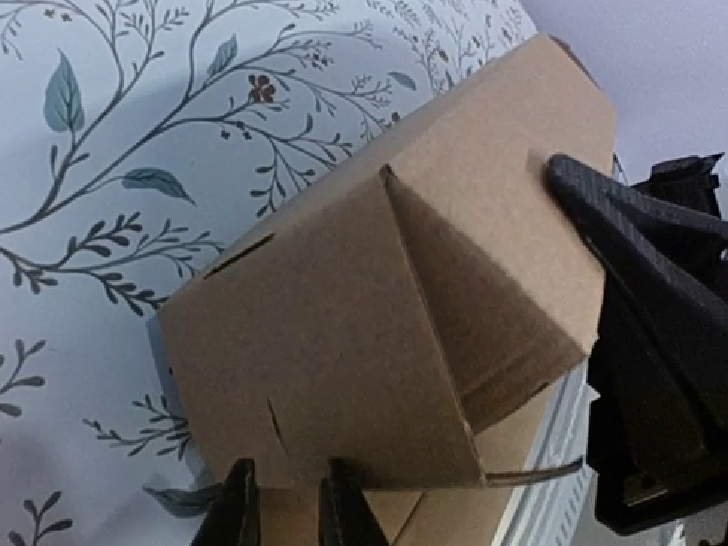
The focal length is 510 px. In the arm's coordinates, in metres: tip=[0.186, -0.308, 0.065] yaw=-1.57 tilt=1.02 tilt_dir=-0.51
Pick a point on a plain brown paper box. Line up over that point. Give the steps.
Plain brown paper box: pixel (394, 315)
Where the gripper would land: (158, 459)
Gap right in the image ≈ 0.001 m
Gap up in the image ≈ 0.030 m
Image right, in the arm's axes = (cos(yaw), sin(yaw)) = (cos(-1.57), sin(-1.57)) = (0.001, -1.000)
Image up, in the arm's axes = (-sin(yaw), cos(yaw)) = (1.000, 0.001)
Move = gap right · image right + gap up · image up = 0.001 · (0.001, -1.000) + 0.030 · (1.000, 0.001) = (0.030, -0.001) m
New position = tip + move = (0.186, -0.308) + (0.030, -0.001) = (0.216, -0.309) m
Length of the move = √(0.030² + (-0.001)²) = 0.030 m
Lined up before moving (within 0.02 m)? 0.030 ≥ 0.02, so no
